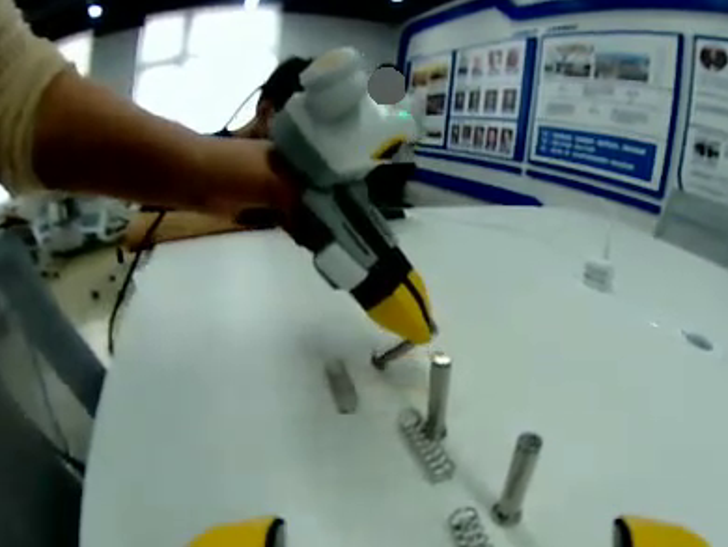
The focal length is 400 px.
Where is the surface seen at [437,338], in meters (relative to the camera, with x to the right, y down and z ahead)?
(0.066, 0.059, 0.346)

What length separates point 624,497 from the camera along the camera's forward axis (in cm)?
16.2

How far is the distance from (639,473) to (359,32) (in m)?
5.180

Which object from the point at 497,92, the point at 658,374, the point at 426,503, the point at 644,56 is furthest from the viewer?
the point at 497,92

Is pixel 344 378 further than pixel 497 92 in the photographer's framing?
No

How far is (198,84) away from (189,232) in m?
4.098

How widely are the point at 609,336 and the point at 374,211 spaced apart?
0.270 meters

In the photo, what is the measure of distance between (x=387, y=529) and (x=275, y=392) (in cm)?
14.0

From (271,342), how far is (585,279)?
40.7 centimetres

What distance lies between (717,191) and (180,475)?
2.326 meters

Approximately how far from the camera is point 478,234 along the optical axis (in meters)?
0.709

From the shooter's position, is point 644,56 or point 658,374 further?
point 644,56

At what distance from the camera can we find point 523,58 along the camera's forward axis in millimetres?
2624

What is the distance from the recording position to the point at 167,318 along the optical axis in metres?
0.398

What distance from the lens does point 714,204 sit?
51.40 inches

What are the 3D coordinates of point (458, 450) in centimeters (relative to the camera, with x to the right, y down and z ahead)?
(5.5, 10.7, 21.6)

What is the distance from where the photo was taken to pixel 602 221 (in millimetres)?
975

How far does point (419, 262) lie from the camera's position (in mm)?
547

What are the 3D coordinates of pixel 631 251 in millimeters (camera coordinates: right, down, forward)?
(555, -68, 690)

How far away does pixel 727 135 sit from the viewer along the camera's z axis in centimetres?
128.1

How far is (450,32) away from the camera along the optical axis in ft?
11.360

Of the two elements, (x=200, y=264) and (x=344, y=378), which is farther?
(x=200, y=264)

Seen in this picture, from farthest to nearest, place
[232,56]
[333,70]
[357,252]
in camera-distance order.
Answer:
[232,56]
[357,252]
[333,70]
